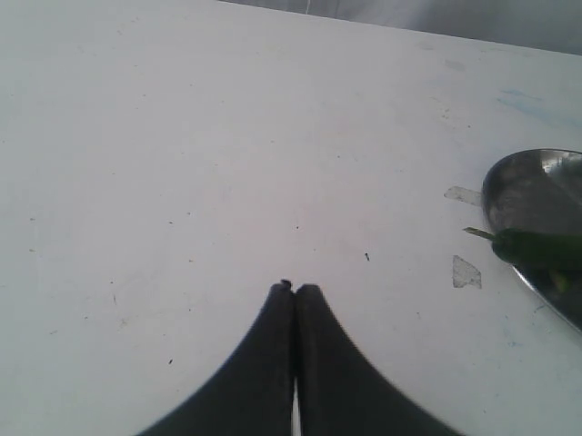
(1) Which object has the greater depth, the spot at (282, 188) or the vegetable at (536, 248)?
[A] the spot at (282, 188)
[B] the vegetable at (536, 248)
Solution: A
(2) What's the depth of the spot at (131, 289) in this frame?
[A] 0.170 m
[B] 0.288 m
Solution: B
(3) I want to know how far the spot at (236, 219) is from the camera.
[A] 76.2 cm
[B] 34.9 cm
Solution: B
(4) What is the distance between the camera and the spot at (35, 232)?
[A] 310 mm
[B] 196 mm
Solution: A
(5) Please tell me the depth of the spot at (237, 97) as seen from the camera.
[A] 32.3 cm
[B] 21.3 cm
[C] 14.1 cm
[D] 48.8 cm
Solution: D
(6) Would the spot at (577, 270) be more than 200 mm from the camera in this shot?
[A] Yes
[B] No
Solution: A
